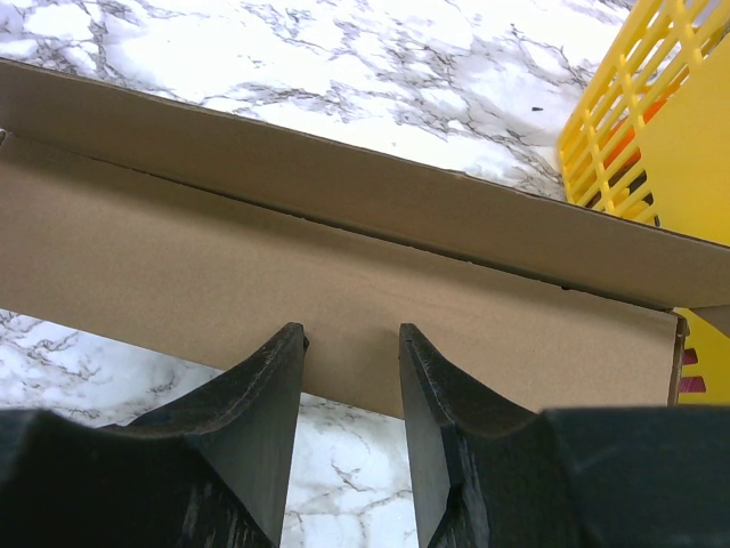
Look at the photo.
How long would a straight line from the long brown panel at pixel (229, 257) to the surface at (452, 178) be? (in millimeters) 86 mm
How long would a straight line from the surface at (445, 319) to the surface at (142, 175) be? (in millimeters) 122 mm
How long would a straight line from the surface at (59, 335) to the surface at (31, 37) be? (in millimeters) 267 mm
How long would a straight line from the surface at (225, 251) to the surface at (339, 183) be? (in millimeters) 54 mm
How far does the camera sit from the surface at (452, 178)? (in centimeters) 11.2 cm
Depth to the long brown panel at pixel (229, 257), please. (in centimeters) 15.8 cm
